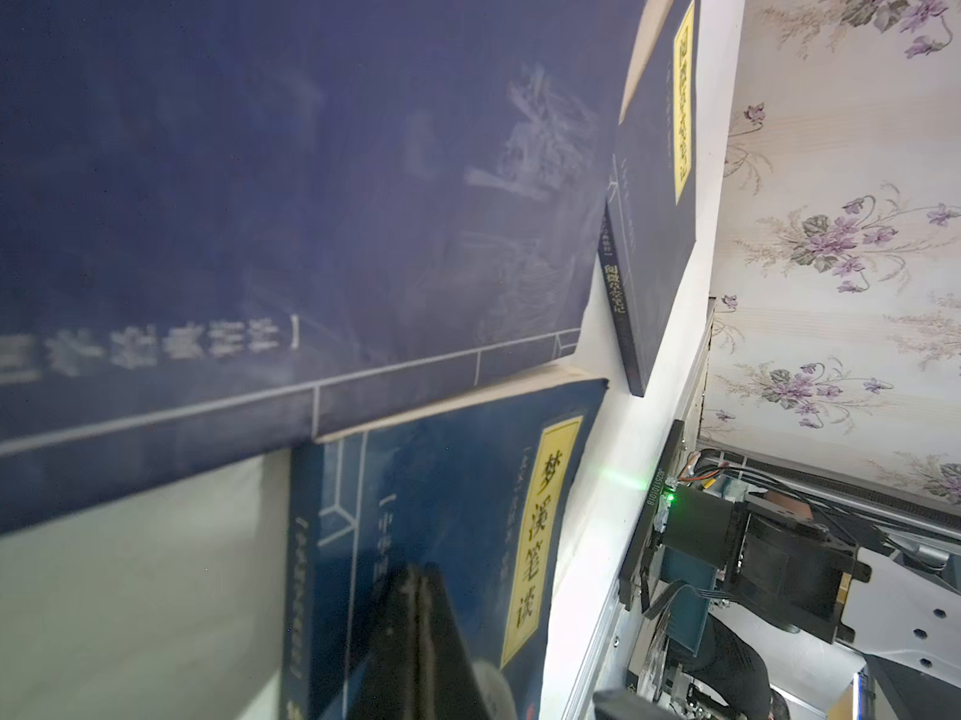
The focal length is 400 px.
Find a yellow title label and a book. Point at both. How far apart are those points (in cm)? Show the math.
Yellow title label: pixel (555, 446), depth ~ 13.6 cm
Book: pixel (439, 486), depth ~ 9.1 cm
Offset in the image plane ~ 4.1 cm
Depth offset = 13.6 - 9.1 = 4.5 cm
Distance = sqrt(offset in the image plane**2 + depth offset**2) = sqrt(4.1**2 + 4.5**2) = 6.1 cm
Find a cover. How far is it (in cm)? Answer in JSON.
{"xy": [219, 228], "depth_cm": 4.8}
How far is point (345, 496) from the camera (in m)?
0.072
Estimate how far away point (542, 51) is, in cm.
8.9
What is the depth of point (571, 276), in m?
0.130
